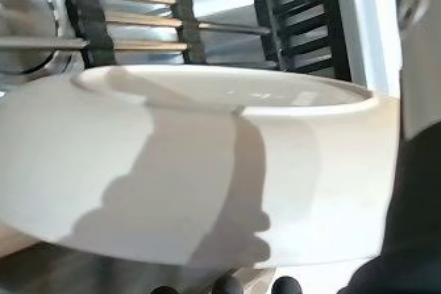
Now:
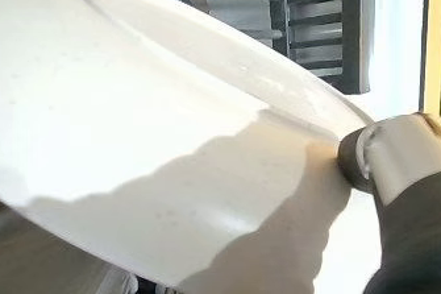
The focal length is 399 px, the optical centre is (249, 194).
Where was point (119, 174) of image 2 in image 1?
[135, 134]
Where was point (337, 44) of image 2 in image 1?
[329, 64]
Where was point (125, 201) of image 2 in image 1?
[143, 157]
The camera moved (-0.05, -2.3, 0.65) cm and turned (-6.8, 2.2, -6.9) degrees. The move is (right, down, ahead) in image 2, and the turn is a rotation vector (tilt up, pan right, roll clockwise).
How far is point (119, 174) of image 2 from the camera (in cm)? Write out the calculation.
Same point in image 1: (135, 134)
Lens distortion: small
Without the rotation = (135, 134) rotated by (6.8, -2.2, 6.9) degrees = (126, 69)
Shift in y = 69 - 174 = -105 px
Pixels from centre = 69 - 194 = -125 px
Depth = (focal length * move down - pixels from centre * move ahead) / shift = (399 * (-2.3) - (-125) * 0.65) / (-105) = (-917.7 - (-81.25)) / (-105) = -836.45 / (-105) = 8.0 cm
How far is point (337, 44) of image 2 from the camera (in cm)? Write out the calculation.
Same point in image 1: (329, 64)
Lens distortion: small
Without the rotation = (329, 64) rotated by (6.8, -2.2, 6.9) degrees = (335, 21)
Shift in y = 21 - 44 = -23 px
Pixels from centre = 21 - 194 = -173 px
Depth = (focal length * move down - pixels from centre * move ahead) / shift = (399 * (-2.3) - (-173) * 0.65) / (-23) = (-917.7 - (-112.45)) / (-23) = -805.25 / (-23) = 35.0 cm
